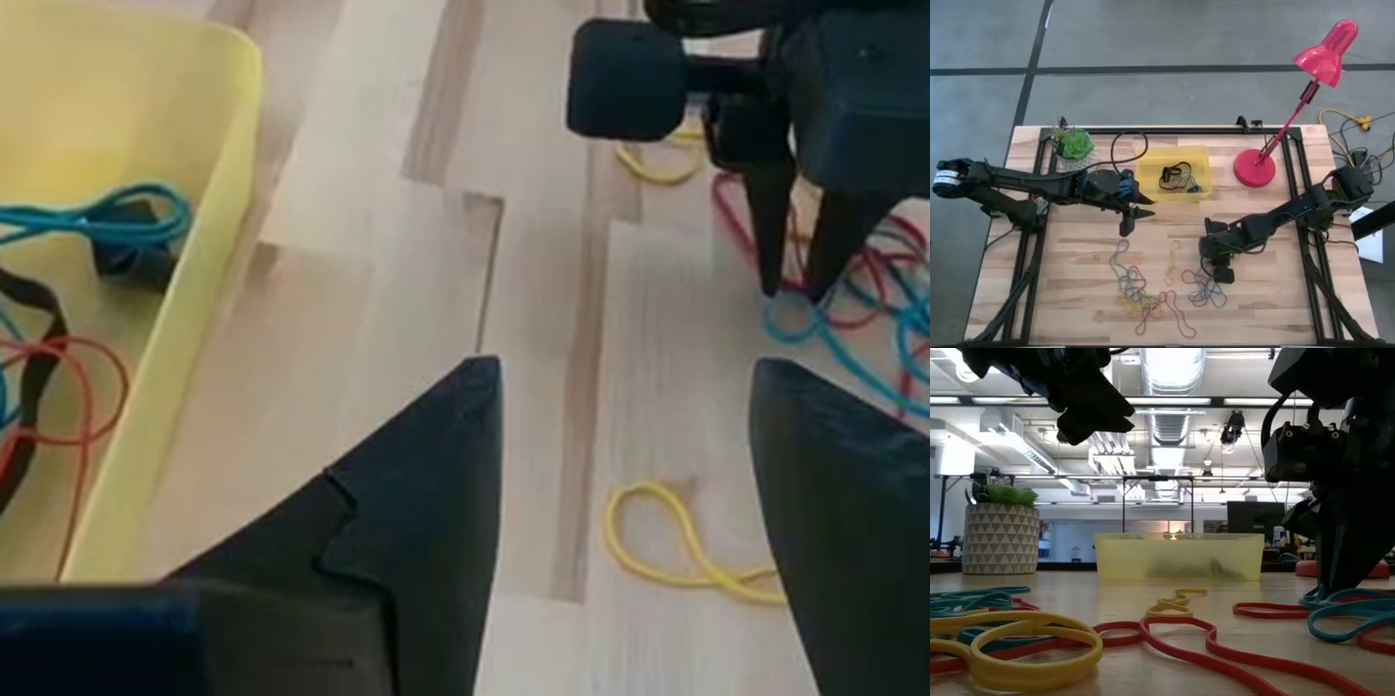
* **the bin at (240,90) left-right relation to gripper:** Left.
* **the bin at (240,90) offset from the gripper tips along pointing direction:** 8.6 inches.
